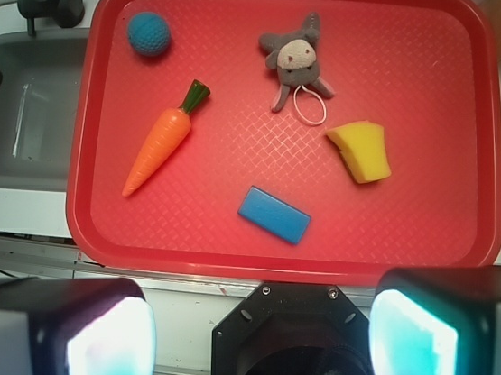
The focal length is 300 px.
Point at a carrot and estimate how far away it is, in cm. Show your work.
Location: (162, 140)
Edge pixels: (126, 196), (201, 83)
Size in the image = √((201 - 126)² + (196 - 83)²) = 136 px
Actual size ≈ 12.6 cm
Distance from the camera = focal length × actual size / size in the image = 300 × 12.6 / 136 = 27.8 cm
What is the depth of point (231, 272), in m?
0.267
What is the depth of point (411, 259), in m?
0.271
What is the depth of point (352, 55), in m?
0.292
